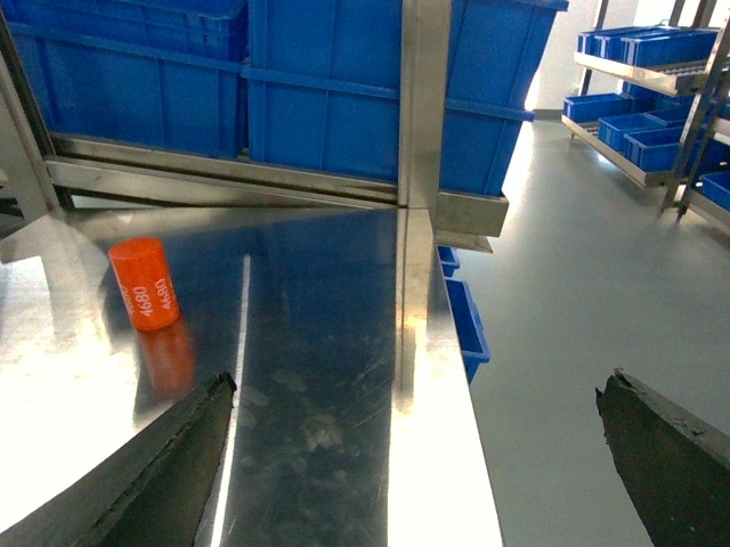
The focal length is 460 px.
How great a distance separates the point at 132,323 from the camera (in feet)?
1.510

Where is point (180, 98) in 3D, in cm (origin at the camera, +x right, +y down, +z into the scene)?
(-33.4, -32.3, 79.3)

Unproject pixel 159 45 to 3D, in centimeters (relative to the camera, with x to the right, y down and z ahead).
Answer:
(-35.3, -39.6, 75.3)

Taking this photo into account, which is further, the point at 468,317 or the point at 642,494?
the point at 468,317

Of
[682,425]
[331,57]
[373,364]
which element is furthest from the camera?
[331,57]

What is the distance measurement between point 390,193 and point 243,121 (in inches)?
12.09

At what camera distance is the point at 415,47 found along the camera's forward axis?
622 mm

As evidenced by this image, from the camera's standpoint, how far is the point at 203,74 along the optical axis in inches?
30.39

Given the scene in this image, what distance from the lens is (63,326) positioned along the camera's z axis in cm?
46.2

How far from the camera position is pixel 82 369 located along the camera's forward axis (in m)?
0.407

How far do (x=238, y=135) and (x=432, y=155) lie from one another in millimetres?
374

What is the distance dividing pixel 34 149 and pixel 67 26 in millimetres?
213

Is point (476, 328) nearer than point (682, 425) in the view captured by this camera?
No

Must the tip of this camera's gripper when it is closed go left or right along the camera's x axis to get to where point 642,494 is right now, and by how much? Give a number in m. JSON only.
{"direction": "right", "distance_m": 0.044}

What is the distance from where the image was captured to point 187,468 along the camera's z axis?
0.274 feet

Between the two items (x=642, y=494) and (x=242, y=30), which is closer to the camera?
(x=642, y=494)

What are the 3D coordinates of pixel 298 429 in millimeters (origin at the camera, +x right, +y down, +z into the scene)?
(-57, 112, 351)

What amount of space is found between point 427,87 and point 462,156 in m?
0.167

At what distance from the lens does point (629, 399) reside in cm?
8.7

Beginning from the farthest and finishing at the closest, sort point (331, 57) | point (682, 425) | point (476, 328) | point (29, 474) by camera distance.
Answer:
point (476, 328)
point (331, 57)
point (29, 474)
point (682, 425)

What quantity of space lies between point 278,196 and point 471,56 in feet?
1.226

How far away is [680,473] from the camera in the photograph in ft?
0.250

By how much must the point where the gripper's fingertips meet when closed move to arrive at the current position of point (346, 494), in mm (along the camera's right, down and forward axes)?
(-27, 117, 202)

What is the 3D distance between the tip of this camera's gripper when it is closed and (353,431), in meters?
0.265

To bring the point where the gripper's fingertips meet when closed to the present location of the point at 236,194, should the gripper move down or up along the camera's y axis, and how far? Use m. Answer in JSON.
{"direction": "up", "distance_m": 0.170}

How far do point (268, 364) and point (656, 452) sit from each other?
1.206ft

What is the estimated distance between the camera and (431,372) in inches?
16.09
